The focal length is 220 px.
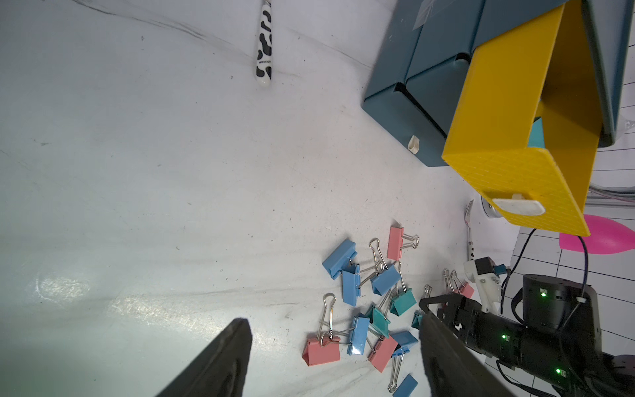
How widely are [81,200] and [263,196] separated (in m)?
0.15

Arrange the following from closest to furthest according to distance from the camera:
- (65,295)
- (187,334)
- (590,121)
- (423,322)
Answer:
(423,322) < (65,295) < (187,334) < (590,121)

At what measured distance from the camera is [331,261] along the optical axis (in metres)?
0.31

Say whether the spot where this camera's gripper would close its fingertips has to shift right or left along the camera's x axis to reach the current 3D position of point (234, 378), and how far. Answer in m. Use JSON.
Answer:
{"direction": "left", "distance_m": 0.035}

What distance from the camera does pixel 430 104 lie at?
273 mm

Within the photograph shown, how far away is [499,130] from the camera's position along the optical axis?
6.29 inches

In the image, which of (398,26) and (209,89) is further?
(398,26)

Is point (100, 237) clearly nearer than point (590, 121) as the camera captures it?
Yes

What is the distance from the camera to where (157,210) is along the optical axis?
0.672 feet

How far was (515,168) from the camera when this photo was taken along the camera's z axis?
0.17m

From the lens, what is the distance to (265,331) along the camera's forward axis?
268 millimetres

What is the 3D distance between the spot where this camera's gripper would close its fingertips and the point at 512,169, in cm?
17.4

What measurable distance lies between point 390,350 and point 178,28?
0.48 metres

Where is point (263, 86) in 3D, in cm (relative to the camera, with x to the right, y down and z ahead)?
(-7.2, -11.9, 24.9)

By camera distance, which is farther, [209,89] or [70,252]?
[209,89]

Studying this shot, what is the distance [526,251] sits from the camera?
28.50 inches

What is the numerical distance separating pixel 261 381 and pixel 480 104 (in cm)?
35.5

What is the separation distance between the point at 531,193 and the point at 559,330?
180 mm

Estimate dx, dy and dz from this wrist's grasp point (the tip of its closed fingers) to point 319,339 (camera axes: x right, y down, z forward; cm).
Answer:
(-1.2, 12.8, 20.8)

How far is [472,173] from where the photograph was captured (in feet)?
0.65

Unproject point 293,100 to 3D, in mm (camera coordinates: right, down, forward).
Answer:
(-42, -114, 273)

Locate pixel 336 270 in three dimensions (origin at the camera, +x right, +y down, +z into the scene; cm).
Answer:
(1.2, 9.3, 31.3)

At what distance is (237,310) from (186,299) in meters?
0.05

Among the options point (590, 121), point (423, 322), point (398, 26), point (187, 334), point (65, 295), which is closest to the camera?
point (423, 322)

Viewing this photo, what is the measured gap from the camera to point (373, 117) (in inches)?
13.32

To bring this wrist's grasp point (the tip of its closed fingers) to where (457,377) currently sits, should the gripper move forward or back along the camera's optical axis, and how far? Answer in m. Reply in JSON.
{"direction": "back", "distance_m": 0.030}

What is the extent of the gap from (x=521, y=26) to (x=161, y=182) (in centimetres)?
32.7
